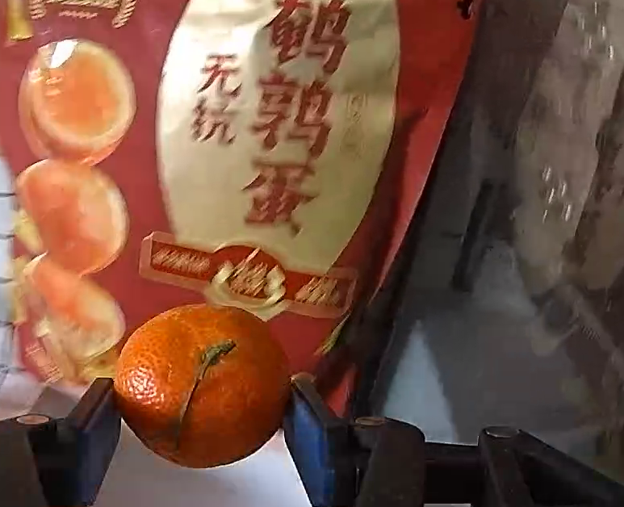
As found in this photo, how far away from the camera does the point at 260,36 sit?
0.925 feet

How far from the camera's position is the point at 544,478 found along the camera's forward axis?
0.269 feet

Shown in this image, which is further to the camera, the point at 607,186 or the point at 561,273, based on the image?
the point at 561,273

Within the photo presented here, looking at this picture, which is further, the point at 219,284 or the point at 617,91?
the point at 219,284

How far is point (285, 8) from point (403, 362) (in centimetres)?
23.5

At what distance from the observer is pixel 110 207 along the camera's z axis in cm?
32.3

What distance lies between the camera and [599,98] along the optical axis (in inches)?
8.20

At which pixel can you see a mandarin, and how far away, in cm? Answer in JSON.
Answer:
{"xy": [201, 387], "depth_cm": 11.5}

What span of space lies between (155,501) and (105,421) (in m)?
0.29

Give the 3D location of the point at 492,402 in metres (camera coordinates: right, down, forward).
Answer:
(0.105, 0.083, 0.326)

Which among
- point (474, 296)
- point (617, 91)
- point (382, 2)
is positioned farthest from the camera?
point (474, 296)

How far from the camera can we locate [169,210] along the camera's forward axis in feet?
1.05

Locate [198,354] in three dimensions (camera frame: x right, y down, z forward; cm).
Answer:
(-2.2, 2.0, 11.7)

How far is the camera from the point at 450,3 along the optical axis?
0.28 metres

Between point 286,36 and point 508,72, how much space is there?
12.0cm

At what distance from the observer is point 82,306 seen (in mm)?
356

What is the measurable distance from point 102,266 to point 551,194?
0.815 ft

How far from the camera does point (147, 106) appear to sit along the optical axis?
299mm
